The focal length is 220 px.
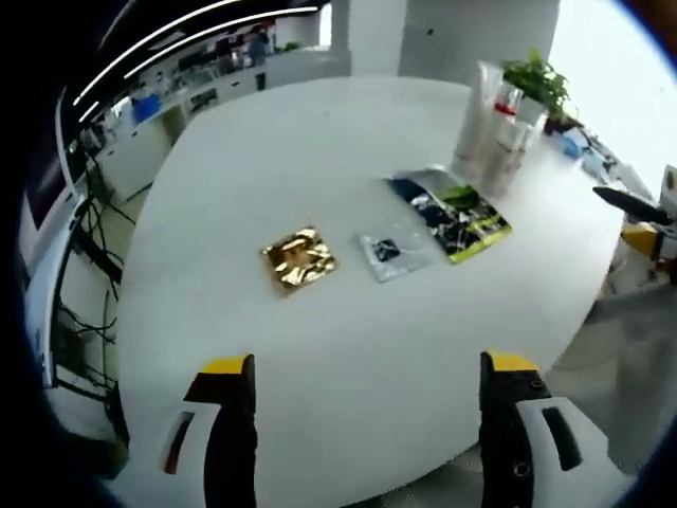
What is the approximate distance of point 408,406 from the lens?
5.66 inches

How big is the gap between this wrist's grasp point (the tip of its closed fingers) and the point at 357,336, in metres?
0.054

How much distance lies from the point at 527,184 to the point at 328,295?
0.412 metres

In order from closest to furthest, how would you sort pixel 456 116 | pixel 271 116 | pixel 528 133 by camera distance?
pixel 528 133 → pixel 271 116 → pixel 456 116

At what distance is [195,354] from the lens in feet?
0.503

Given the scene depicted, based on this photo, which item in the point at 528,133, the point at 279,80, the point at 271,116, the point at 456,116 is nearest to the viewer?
the point at 528,133

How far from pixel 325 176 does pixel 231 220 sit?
14.0 cm

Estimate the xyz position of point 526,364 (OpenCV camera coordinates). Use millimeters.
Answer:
(75, 47, 73)

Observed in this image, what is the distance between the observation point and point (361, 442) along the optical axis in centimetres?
12.7

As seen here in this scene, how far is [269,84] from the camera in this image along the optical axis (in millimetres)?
798

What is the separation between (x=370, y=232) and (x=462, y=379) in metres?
0.171

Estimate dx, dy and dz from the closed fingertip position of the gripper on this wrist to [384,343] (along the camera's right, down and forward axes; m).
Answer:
(0.021, 0.017, 0.049)

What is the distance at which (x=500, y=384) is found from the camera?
0.218 ft

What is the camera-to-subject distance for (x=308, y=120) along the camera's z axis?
0.424 m

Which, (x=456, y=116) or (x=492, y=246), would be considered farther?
(x=456, y=116)

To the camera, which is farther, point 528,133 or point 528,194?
point 528,194

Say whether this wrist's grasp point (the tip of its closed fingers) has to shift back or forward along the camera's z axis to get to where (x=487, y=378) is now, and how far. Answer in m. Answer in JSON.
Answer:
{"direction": "back", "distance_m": 0.050}

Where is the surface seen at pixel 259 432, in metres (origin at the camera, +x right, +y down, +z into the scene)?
(-0.080, 0.136, 0.124)

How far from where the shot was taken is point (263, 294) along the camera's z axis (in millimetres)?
193

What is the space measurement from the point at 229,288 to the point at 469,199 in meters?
0.309

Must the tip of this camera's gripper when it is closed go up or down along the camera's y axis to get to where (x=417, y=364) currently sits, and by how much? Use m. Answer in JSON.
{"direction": "down", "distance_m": 0.034}

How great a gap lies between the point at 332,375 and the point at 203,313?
140mm

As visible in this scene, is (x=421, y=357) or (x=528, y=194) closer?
(x=421, y=357)

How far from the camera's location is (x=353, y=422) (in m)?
0.136

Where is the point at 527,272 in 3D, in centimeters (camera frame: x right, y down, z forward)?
(19.9, 1.5, 21.5)

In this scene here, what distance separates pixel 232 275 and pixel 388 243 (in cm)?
16.6

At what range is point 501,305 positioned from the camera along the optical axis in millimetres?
193
